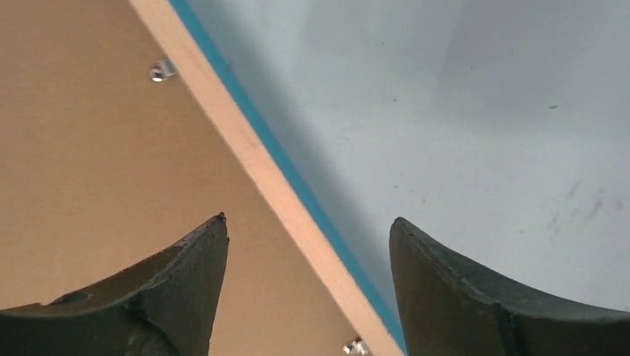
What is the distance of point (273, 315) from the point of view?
22.6 centimetres

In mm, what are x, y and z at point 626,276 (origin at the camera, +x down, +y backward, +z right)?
(50, -191, 157)

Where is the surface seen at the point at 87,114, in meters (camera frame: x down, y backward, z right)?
(-0.035, -0.207, -0.125)

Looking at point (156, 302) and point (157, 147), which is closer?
point (156, 302)

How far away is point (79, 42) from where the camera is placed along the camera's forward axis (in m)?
0.20

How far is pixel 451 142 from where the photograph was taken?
186 mm

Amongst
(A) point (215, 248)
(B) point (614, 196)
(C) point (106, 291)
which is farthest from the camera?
(B) point (614, 196)

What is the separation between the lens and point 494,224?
0.637 ft

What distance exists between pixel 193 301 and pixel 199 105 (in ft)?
0.39

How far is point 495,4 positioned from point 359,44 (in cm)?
6.1

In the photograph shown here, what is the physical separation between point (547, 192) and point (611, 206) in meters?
0.03

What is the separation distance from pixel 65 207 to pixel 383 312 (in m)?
0.20

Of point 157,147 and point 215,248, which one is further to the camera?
point 157,147

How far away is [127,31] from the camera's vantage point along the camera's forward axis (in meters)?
0.19

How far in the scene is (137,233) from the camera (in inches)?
8.78

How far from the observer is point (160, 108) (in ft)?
0.65

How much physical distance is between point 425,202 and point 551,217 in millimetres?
62

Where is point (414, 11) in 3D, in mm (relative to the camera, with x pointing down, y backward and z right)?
(-75, -172, 45)

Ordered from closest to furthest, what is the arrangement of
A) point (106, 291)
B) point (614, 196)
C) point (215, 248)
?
1. point (106, 291)
2. point (215, 248)
3. point (614, 196)

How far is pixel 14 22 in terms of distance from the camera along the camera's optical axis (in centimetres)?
19.8

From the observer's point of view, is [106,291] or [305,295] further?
[305,295]

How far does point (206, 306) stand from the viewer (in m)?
0.12

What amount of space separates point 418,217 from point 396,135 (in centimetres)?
4.5
